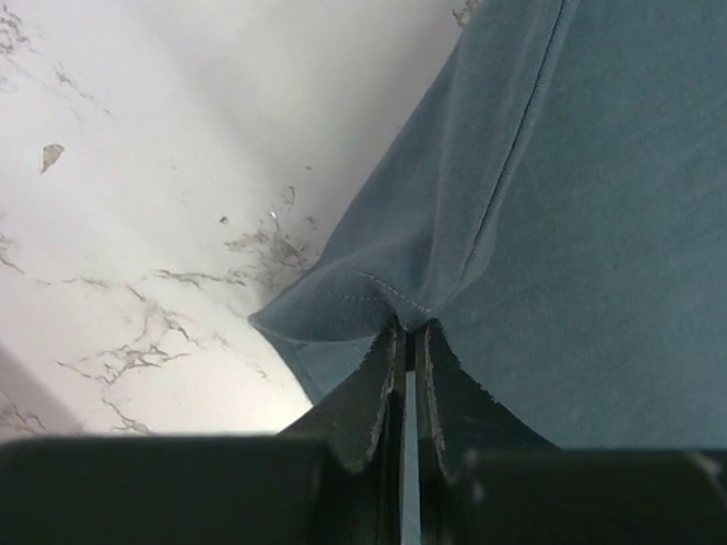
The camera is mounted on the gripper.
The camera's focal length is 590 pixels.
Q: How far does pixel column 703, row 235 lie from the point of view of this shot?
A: 20.1 cm
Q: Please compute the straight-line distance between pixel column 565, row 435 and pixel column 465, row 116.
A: 13.7 cm
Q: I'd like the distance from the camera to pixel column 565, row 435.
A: 23.4 cm
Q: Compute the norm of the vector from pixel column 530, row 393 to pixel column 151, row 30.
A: 18.7 cm
